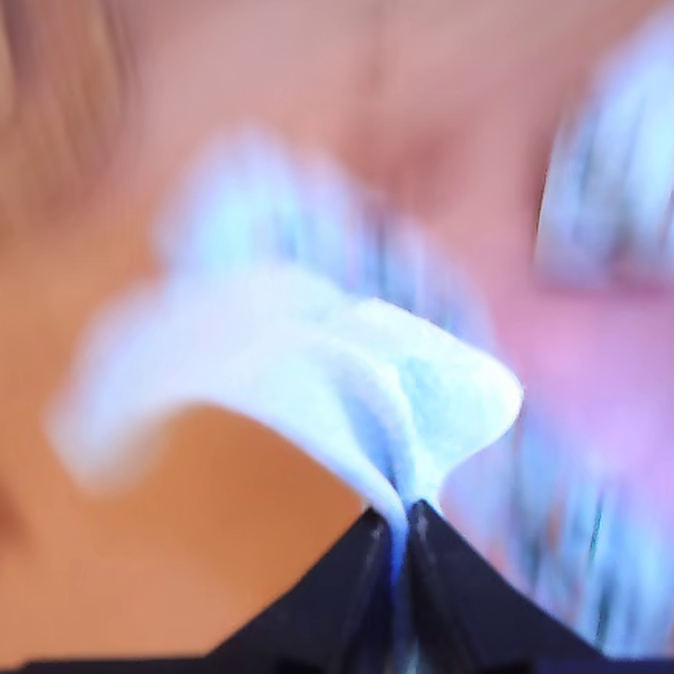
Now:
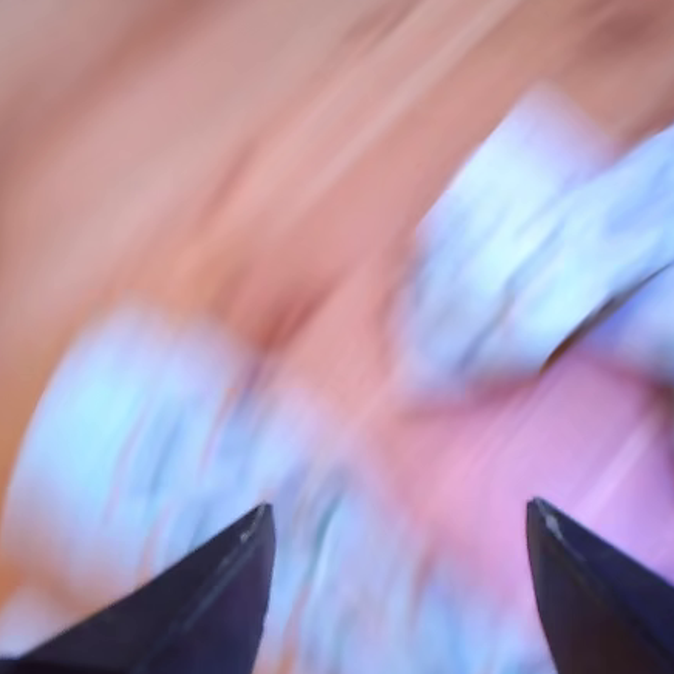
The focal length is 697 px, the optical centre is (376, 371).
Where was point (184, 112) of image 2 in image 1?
out of view
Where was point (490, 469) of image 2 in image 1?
[611, 352]
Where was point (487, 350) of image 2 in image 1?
[639, 243]
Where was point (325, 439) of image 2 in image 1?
[465, 286]
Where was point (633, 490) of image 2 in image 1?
out of view
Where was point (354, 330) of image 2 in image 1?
[515, 193]
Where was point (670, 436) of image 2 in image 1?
out of view
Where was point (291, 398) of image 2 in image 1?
[442, 240]
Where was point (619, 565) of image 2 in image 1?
on the gripper
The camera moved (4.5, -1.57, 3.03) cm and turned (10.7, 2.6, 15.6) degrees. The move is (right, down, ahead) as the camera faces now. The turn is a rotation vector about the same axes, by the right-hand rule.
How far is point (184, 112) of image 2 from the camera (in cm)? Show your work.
Same point in image 1: out of view, so can't triangulate
Estimated depth ~ 41.8 cm
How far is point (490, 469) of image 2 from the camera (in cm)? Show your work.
Same point in image 1: (611, 352)
Lens distortion: small
With the camera's turn undone = (611, 352) rotated by (-10.7, -2.6, -15.6) degrees = (581, 423)
Shift in x = 581 - 490 = 91 px
Pixels from centre = 581 - 376 = 205 px
Depth = (focal length * move right - pixels from centre * move ahead) / shift = (697 * 4.5 - 205 * 3.03) / 91 = (3136.5 - 621.15) / 91 = 2515.35 / 91 = 27.6 cm
